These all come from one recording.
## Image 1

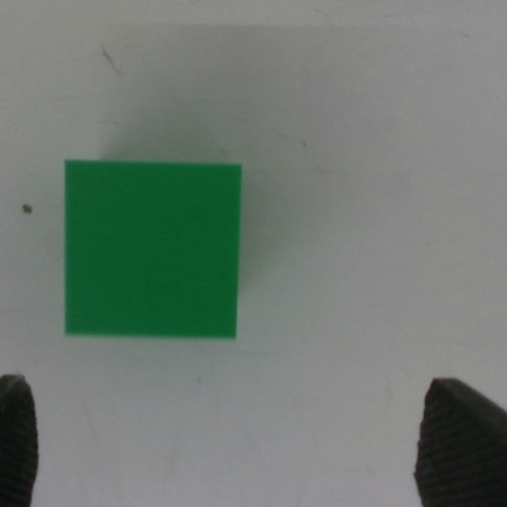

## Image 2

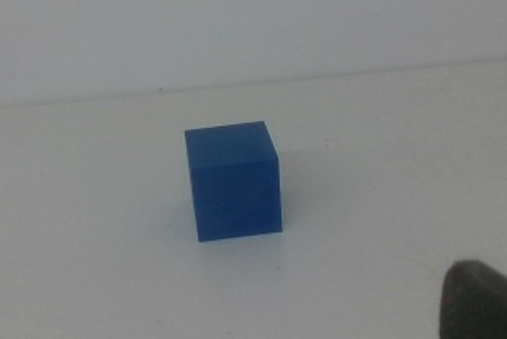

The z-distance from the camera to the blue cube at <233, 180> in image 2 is 0.42 metres.
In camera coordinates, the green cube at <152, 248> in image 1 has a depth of 0.18 metres.
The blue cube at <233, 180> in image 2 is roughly 0.05 metres across.
